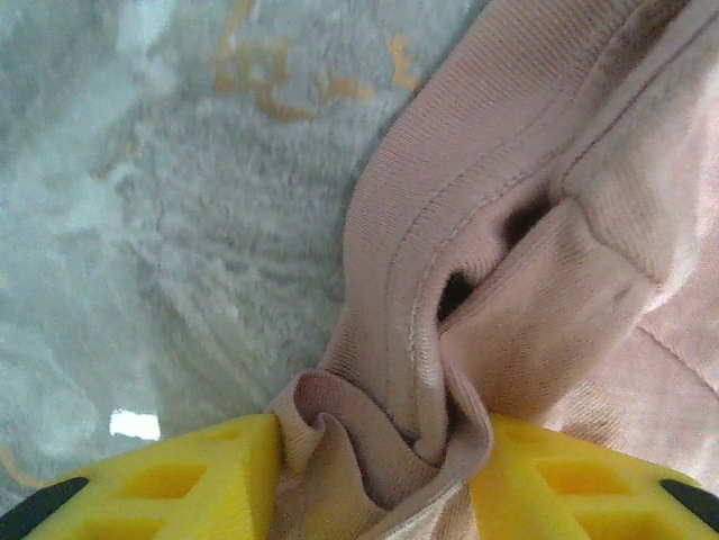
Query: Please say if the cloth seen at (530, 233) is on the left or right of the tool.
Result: Right.
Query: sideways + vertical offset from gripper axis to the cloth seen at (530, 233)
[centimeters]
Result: 2.8cm right, 4.4cm up.
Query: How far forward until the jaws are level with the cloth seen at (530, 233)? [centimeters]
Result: 0.5cm.
